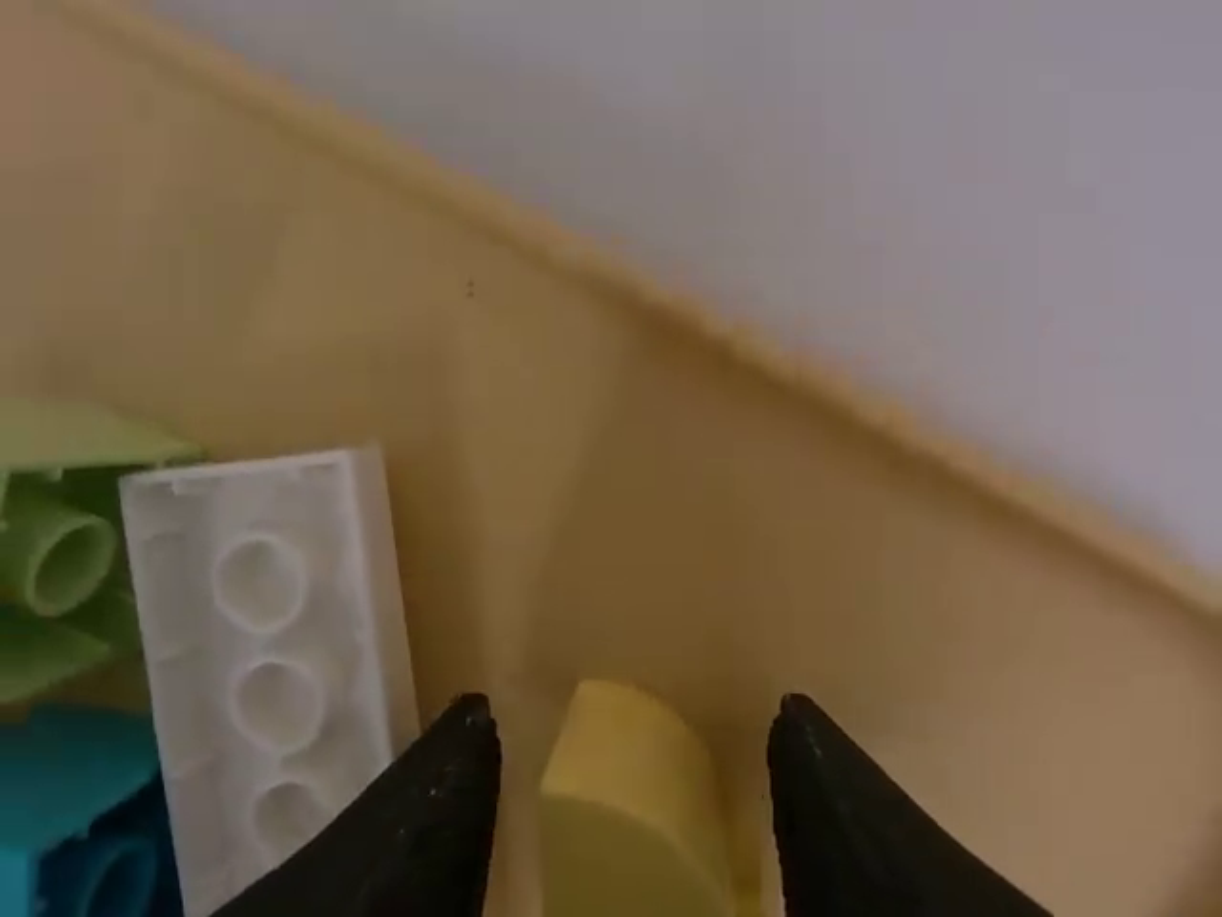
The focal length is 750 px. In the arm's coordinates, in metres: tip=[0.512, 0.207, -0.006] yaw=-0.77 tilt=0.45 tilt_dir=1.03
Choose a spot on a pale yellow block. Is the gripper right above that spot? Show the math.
Pale yellow block: at (629, 805)
Going straight down, the gripper lands at: (631, 736)
Offset right in the image ≈ 0.001 m
Offset up in the image ≈ 0.000 m
Image right, in the arm's axes = (cos(yaw), sin(yaw)) = (cos(-0.77), sin(-0.77)) = (0.718, -0.696)
Image up, in the arm's axes = (-sin(yaw), cos(yaw)) = (0.696, 0.718)
Move = offset right × image right + offset up × image up = 0.001 × (0.718, -0.696) + 0.000 × (0.696, 0.718) = (0.001, -0.001) m
Goal = tip + move = (0.512, 0.207) + (0.001, -0.001) = (0.513, 0.206) m
Distance to move = √(0.001² + (-0.001)²) = 0.001 m
Lined up (within 0.02 m)? 0.001 < 0.02, so yes
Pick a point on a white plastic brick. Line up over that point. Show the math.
White plastic brick: at (277, 650)
Going straight down, the gripper lands at: (631, 736)
Offset right in the image ≈ -0.044 m
Offset up in the image ≈ 0.011 m
Image right, in the arm's axes = (cos(yaw), sin(yaw)) = (cos(-0.77), sin(-0.77)) = (0.718, -0.696)
Image up, in the arm's axes = (-sin(yaw), cos(yaw)) = (0.696, 0.718)
Move = offset right × image right + offset up × image up = -0.044 × (0.718, -0.696) + 0.011 × (0.696, 0.718) = (-0.024, 0.039) m
Goal = tip + move = (0.512, 0.207) + (-0.024, 0.039) = (0.488, 0.246) m
Distance to move = √((-0.024)² + 0.039²) = 0.046 m
Lined up before the move (within 0.02 m)? 0.046 ≥ 0.02, so no
